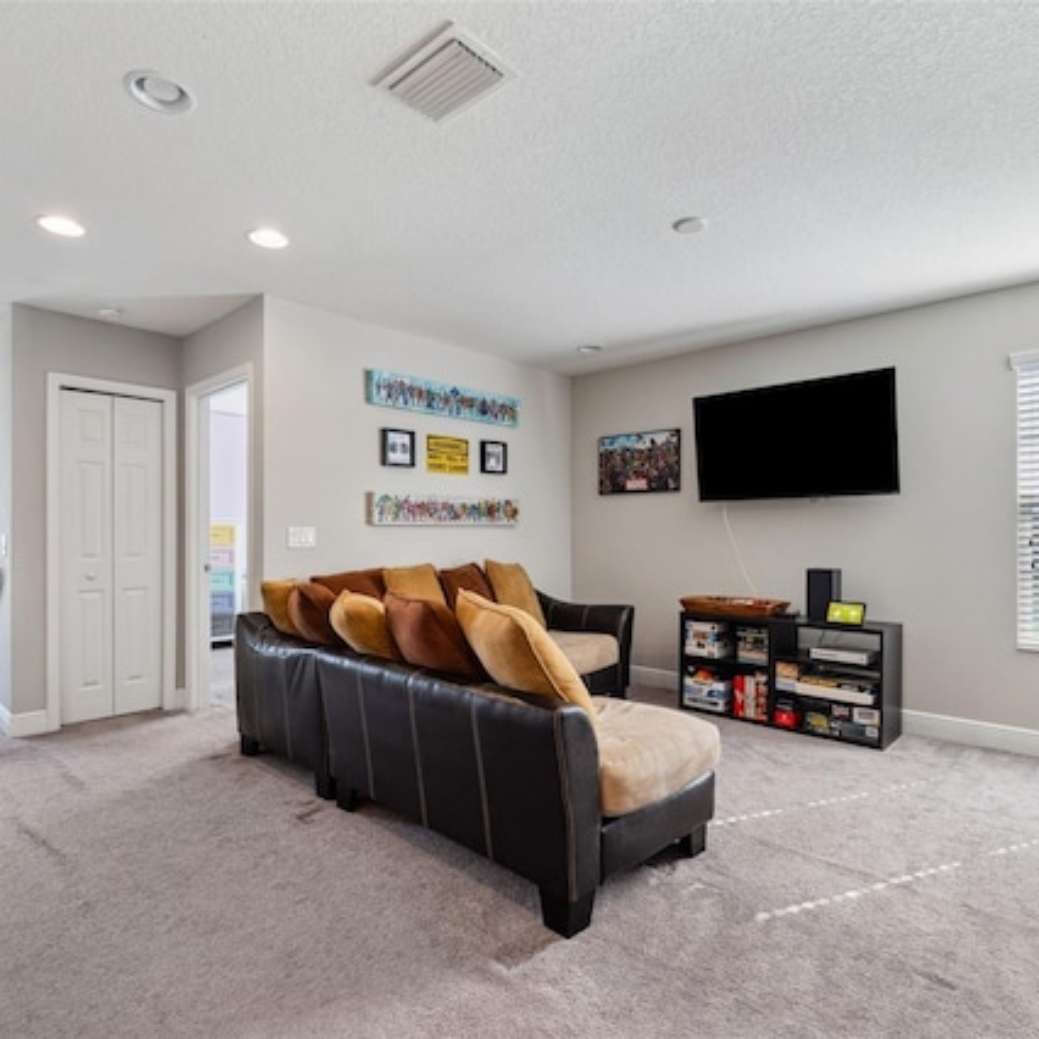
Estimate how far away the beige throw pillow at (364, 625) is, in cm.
271.5
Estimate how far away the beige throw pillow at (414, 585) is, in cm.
426.2
